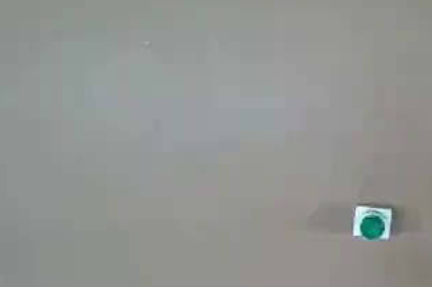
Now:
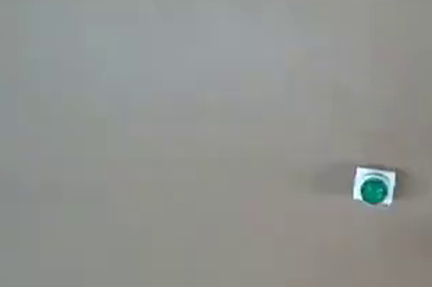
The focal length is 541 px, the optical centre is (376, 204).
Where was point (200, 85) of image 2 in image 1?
[212, 136]
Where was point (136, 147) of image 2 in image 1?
[154, 194]
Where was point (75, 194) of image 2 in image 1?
[97, 240]
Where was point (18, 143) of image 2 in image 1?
[46, 194]
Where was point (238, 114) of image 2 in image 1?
[246, 161]
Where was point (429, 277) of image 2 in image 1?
out of view
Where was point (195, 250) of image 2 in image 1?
out of view
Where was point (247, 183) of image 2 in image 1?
[256, 224]
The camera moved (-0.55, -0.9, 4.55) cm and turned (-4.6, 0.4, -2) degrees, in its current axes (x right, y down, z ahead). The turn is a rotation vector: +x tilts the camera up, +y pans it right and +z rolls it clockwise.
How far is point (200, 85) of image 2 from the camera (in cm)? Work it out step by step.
Match in image 1: (212, 136)
Lens distortion: small
Corrected for the turn = (212, 136) rotated by (4.6, -0.4, 2) degrees = (209, 85)
Parallax in x = 209 − 200 = 9 px, too small to triangulate
Estimated depth ≈ 52.7 cm
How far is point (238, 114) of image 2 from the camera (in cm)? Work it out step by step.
Match in image 1: (246, 161)
Lens distortion: small
Corrected for the turn = (246, 161) rotated by (4.6, -0.4, 2) degrees = (243, 112)
Parallax in x = 243 − 238 = 5 px, too small to triangulate
Estimated depth ≈ 53.2 cm
